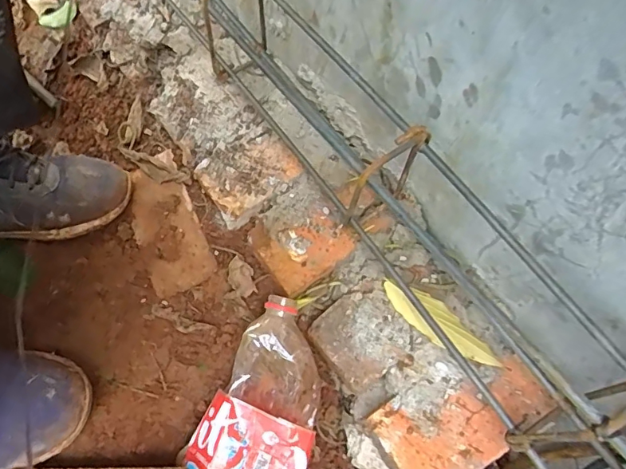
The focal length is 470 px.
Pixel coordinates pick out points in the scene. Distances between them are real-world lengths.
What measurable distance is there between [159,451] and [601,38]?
1.502 ft

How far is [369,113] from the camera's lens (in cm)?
47.5

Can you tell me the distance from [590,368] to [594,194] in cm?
16.1

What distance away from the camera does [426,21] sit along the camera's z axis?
361 mm

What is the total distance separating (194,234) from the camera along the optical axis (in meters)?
0.51

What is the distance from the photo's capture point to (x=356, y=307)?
0.45 m

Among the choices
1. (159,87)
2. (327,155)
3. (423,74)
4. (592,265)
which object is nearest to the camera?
(592,265)

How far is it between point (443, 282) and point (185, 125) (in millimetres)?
322

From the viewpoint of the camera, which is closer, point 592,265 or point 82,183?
point 592,265

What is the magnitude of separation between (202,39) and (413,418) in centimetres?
48.6

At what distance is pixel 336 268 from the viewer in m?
0.48

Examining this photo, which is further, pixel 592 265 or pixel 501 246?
pixel 501 246

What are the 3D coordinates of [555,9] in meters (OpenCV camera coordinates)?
(0.132, -0.125, 0.279)

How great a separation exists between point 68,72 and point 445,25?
1.556 feet

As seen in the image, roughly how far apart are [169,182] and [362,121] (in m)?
0.22

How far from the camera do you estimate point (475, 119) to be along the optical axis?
0.37m

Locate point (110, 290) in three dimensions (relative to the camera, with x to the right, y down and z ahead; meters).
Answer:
(-0.225, 0.062, 0.497)

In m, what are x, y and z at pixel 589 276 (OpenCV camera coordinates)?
(0.190, 0.029, 0.358)

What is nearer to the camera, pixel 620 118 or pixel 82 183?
pixel 620 118

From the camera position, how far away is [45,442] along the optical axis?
1.219 ft

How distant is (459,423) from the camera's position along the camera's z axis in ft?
1.36

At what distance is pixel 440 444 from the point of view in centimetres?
40.5

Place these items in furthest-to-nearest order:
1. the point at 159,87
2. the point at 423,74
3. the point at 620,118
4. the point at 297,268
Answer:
the point at 159,87 > the point at 297,268 > the point at 423,74 > the point at 620,118
